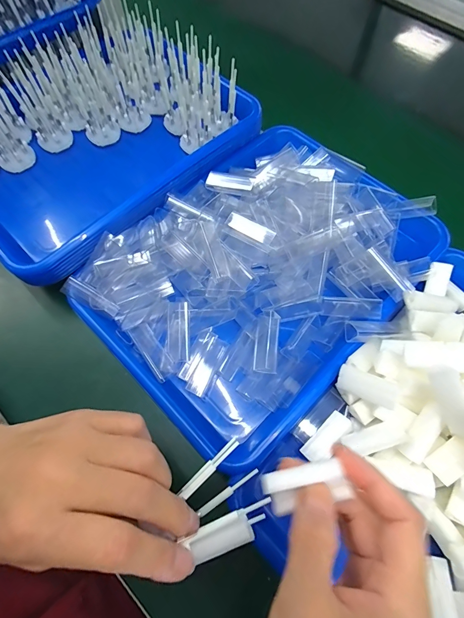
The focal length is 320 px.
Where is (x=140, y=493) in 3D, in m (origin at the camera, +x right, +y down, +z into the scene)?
(-0.047, 0.094, 0.165)

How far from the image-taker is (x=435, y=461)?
235mm

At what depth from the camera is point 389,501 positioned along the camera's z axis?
16.6 centimetres

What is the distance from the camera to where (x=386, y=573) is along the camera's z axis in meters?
0.15

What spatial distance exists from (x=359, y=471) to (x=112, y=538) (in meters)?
0.13

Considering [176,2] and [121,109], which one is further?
[176,2]

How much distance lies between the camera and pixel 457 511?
22.4cm

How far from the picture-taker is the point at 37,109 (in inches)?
14.31

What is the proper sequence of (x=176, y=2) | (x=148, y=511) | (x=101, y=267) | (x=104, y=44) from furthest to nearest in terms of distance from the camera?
(x=176, y=2)
(x=104, y=44)
(x=101, y=267)
(x=148, y=511)

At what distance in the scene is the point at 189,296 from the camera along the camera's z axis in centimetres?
32.0

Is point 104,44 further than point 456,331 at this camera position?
Yes

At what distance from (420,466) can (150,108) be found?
1.533 ft

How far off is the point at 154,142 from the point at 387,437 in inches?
16.00

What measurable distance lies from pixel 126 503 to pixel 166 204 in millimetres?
283

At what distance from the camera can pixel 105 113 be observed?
37.9 cm

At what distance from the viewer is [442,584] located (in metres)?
0.23

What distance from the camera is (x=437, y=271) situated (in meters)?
0.31

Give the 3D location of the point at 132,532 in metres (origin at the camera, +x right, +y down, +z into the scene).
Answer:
(-0.047, 0.106, 0.154)

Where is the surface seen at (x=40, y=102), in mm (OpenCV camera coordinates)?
(-215, -232, 364)

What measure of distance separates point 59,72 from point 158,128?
0.12m

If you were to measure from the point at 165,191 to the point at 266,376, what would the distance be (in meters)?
0.22

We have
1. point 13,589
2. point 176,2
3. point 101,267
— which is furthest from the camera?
point 176,2

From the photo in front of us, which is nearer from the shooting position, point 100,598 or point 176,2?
point 100,598
